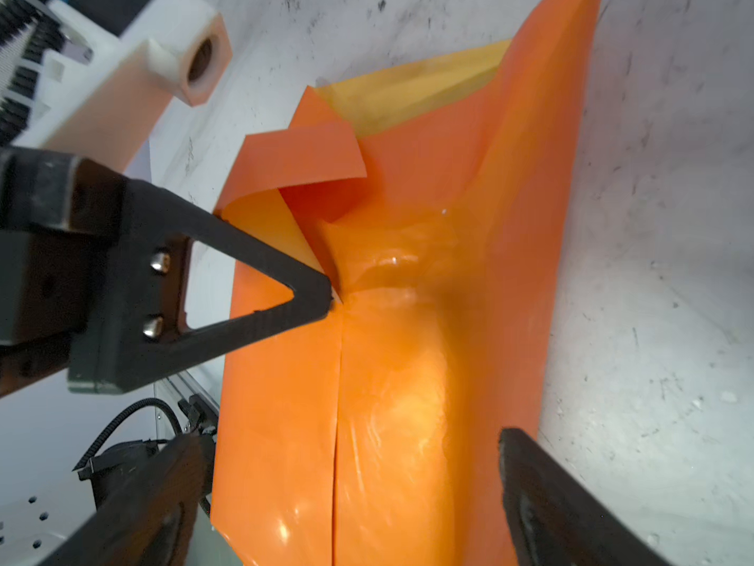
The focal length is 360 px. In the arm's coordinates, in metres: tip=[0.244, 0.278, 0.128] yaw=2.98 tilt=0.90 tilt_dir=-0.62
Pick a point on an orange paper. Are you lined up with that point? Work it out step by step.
Orange paper: pixel (369, 403)
Going straight down, the gripper lands at: (437, 397)
Error right in the image ~ -0.026 m
Error up in the image ~ -0.010 m
Image right, in the arm's axes = (cos(yaw), sin(yaw)) = (cos(2.98), sin(2.98)) = (-0.987, 0.161)
Image up, in the arm's axes = (-sin(yaw), cos(yaw)) = (-0.161, -0.987)
Move = error right * image right + error up * image up = -0.026 * (-0.987, 0.161) + (-0.010) * (-0.161, -0.987) = (0.027, 0.006) m
Goal = tip + move = (0.244, 0.278) + (0.027, 0.006) = (0.271, 0.284) m
Distance to move = sqrt(0.027**2 + 0.006**2) = 0.028 m
Lined up (within 0.02 m)? 0.028 >= 0.02, so no
